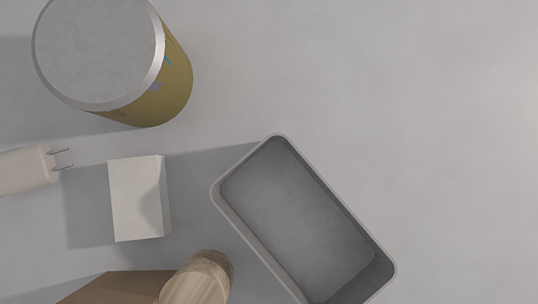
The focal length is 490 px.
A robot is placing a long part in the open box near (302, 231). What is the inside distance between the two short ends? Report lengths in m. 0.118
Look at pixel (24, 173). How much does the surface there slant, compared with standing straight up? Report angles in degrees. 90
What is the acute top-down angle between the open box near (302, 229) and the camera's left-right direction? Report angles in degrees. 49
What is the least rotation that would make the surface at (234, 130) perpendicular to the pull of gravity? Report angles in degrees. 0
